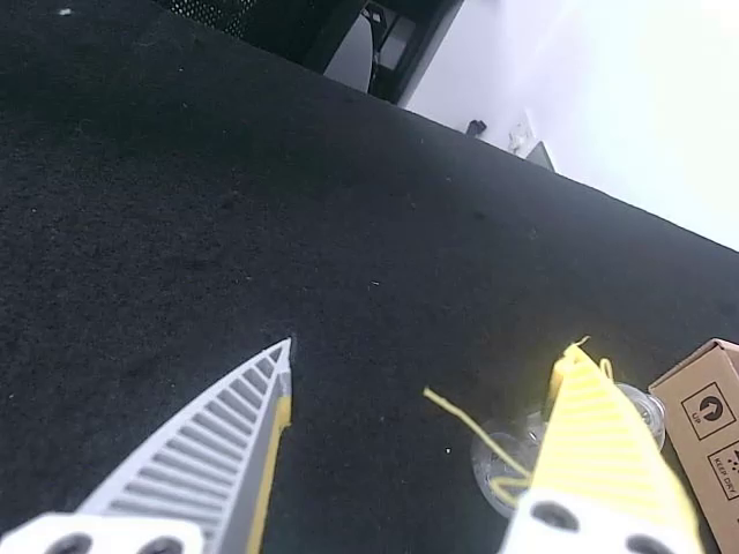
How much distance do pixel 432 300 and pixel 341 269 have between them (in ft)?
0.177

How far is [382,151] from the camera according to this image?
36.2 cm

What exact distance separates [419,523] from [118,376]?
0.125 metres

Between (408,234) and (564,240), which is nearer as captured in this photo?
(408,234)

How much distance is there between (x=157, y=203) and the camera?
24.7cm

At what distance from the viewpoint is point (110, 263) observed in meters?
0.216

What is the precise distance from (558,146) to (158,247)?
1.315m

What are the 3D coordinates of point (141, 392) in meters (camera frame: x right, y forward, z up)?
(-0.077, 0.188, -0.044)

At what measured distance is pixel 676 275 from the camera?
0.426 m

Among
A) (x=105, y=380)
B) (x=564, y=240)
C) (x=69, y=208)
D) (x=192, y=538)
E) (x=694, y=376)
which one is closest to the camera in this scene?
(x=192, y=538)

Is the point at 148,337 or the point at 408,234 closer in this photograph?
the point at 148,337

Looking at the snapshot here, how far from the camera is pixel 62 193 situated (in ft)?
0.752

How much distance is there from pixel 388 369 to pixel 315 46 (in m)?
0.300

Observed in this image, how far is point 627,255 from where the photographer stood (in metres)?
0.414

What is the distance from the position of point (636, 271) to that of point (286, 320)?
299mm

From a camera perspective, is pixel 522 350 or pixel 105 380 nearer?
pixel 105 380

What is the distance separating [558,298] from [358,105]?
0.197 metres

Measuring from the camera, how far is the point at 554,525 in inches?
2.93

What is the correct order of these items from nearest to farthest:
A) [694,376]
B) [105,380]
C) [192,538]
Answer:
[192,538] < [105,380] < [694,376]

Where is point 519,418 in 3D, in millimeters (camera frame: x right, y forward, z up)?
(80, 256, -72)

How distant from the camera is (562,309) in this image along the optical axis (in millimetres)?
330

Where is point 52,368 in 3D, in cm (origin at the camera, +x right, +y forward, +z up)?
(-10.4, 18.1, -3.4)

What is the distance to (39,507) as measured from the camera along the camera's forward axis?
155 mm
